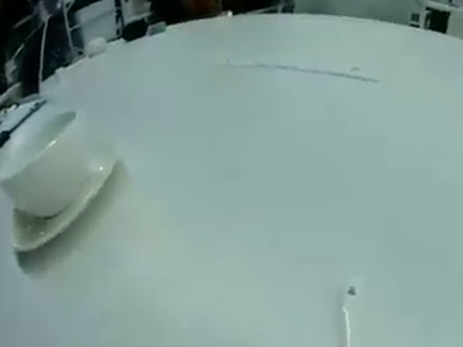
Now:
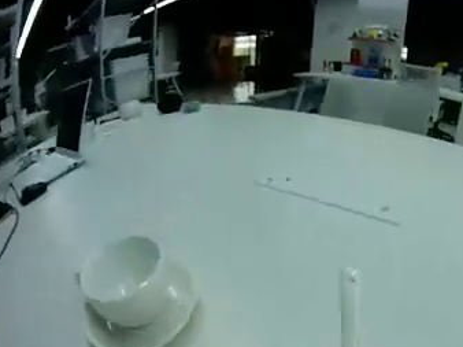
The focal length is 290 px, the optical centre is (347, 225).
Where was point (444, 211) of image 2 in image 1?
[429, 76]
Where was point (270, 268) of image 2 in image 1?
[213, 127]
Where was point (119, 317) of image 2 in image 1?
[30, 201]
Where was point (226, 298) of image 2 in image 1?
[157, 165]
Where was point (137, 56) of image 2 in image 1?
[103, 1]
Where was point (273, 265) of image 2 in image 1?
[217, 125]
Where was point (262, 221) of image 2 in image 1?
[213, 91]
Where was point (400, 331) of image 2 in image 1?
[374, 178]
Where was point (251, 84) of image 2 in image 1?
[229, 13]
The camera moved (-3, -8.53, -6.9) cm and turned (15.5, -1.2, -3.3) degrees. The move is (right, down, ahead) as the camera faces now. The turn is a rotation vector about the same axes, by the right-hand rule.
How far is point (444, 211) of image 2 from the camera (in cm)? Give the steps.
In image 1: (429, 76)
Lens distortion: too large to triangulate
Estimated depth ≈ 50.7 cm
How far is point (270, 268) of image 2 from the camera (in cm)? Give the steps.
In image 1: (213, 127)
Lens distortion: too large to triangulate
Estimated depth ≈ 34.8 cm
